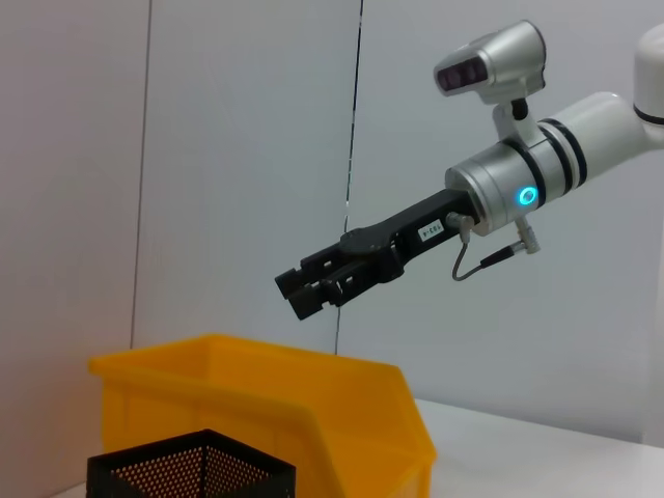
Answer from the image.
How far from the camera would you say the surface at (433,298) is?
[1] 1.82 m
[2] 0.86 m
2
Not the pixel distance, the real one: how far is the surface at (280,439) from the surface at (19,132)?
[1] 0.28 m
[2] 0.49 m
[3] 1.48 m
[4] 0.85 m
1
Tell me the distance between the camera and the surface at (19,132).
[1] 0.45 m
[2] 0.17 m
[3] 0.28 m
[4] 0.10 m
1
